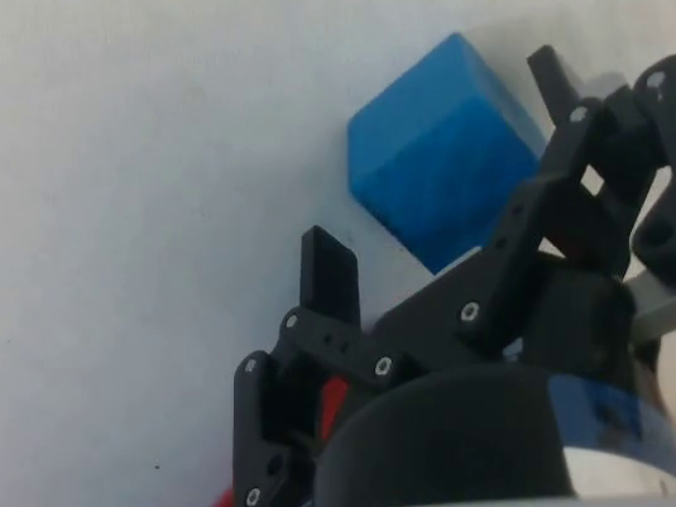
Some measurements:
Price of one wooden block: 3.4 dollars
Range to the spot at 61,215? Use millimetres. Just the number. 301
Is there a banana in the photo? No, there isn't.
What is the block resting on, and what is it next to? The block is on a pale surface, next to the gripper.
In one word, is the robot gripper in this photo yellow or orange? Black
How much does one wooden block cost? 3.4 dollars
what is distance between the spot at 61,215 and the cube located at 444,170
Use millimetres. Just the number. 156
Would you say the spot at 240,124 sits under 600 millimetres away from the camera? Yes
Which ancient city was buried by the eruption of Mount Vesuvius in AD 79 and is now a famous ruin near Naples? Pompeii
Tell me if the cube located at 444,170 is beyond 560 millimetres from the camera. No
